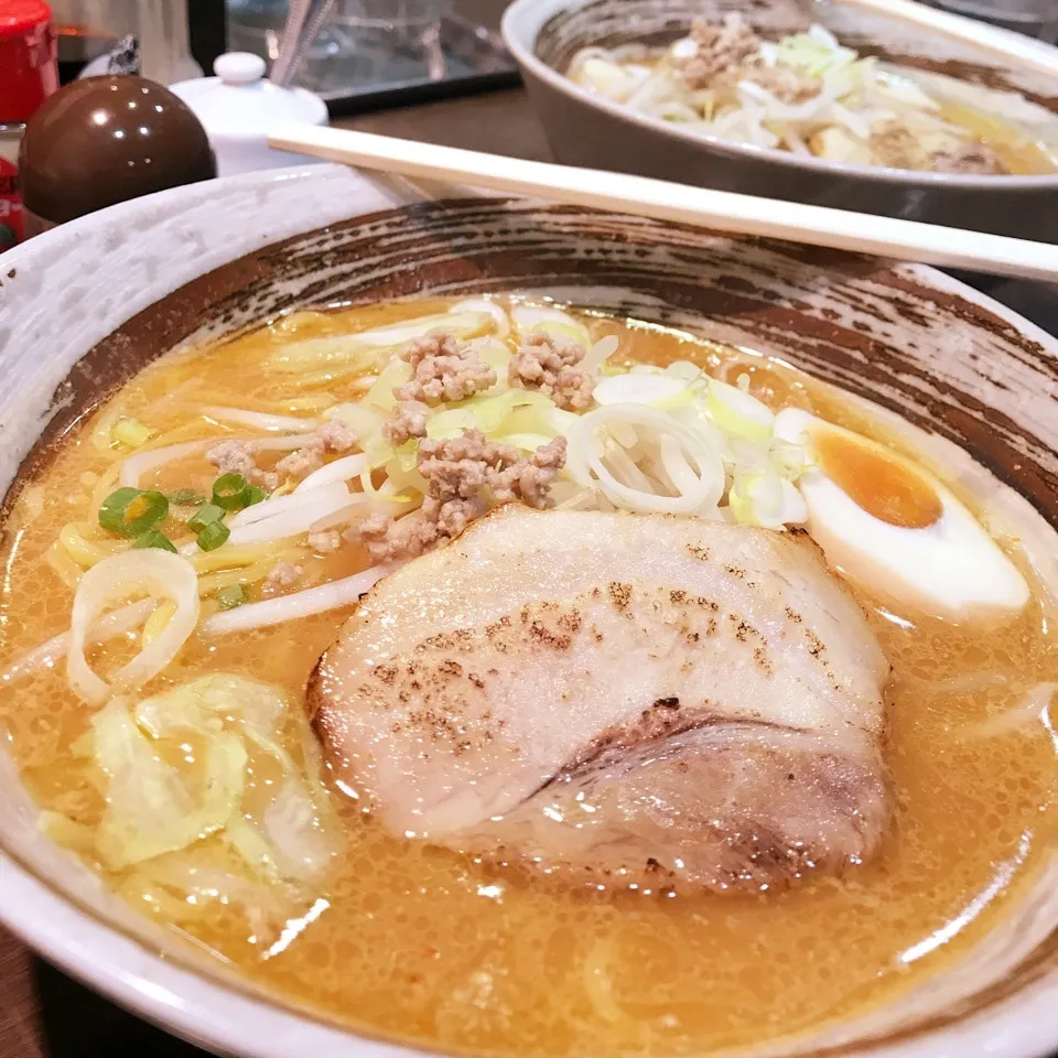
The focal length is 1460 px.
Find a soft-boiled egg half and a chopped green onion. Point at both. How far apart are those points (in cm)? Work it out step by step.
Soft-boiled egg half: pixel (897, 525), depth ≈ 28.1 cm
Chopped green onion: pixel (132, 511), depth ≈ 25.8 cm
Difference in the image plane ≈ 14.1 cm
Depth difference = 28.1 - 25.8 = 2.3 cm
Straight-line distance = √(difference in the image plane² + depth difference²) = √(14.1² + 2.3²) = 14.3 cm
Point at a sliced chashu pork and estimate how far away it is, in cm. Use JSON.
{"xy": [613, 700], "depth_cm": 22.8}
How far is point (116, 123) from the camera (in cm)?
29.1
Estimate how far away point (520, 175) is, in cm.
31.3
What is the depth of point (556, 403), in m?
0.283
